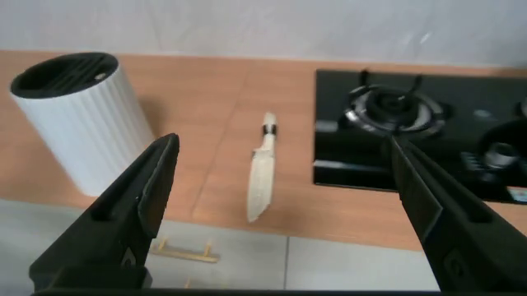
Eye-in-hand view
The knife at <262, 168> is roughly 4.2 centimeters across.
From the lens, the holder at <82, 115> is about 37.0 centimeters away.
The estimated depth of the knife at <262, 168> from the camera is 47.0 centimeters.
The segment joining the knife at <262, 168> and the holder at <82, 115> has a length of 28.0 centimeters.
